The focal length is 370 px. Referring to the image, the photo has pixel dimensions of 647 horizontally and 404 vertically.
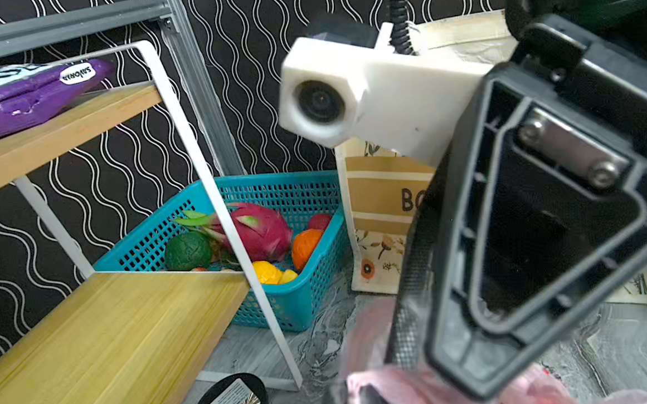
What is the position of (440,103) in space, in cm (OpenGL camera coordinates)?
(4.2, 3.4, -13.0)

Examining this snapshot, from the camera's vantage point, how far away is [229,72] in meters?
0.724

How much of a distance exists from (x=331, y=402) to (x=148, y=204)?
65.2cm

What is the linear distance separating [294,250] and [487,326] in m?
0.485

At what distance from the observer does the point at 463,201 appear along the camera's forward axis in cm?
9.1

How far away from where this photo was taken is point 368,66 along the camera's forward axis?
0.137 m

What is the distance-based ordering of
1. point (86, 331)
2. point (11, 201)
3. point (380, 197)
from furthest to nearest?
point (11, 201) > point (380, 197) > point (86, 331)

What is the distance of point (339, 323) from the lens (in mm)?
497

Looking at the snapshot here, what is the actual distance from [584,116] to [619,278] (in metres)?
0.046

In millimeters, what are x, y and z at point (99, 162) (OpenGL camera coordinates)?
(-332, 56, -591)

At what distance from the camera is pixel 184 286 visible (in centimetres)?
36.6

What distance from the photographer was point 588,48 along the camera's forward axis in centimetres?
10.3

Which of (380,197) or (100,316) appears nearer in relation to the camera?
(100,316)

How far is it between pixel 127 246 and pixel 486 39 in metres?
0.592

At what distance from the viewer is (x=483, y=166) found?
0.323 ft

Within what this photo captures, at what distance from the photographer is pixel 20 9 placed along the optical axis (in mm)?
501

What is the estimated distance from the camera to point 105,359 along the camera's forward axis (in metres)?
0.314

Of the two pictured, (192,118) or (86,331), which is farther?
(192,118)

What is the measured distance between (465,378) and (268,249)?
524mm

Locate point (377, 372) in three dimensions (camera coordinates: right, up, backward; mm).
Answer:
(14, -39, -93)

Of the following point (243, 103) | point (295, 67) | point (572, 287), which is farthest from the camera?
point (243, 103)

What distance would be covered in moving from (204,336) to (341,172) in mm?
244

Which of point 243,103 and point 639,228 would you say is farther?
point 243,103
